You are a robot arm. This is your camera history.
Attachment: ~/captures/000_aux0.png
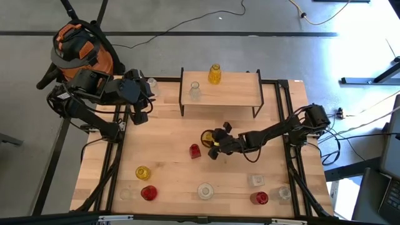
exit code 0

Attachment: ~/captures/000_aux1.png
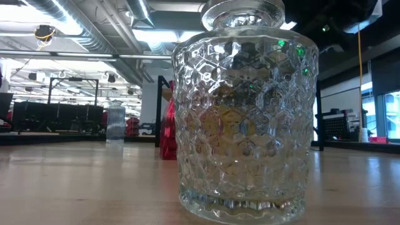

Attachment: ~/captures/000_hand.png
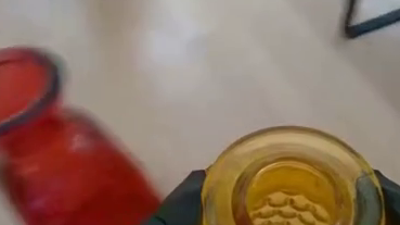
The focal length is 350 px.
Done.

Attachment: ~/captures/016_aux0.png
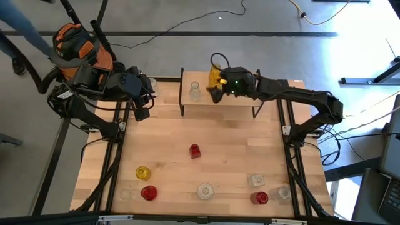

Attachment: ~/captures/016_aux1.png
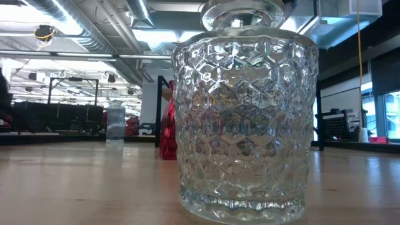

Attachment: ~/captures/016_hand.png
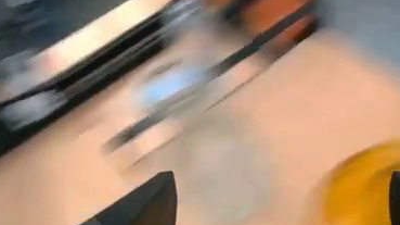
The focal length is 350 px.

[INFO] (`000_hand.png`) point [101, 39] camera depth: 31.8 centimeters.
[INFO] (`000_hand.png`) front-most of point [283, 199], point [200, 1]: Point [283, 199].
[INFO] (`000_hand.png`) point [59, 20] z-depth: 34.7 centimeters.
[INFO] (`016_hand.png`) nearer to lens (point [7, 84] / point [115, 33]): Point [7, 84].
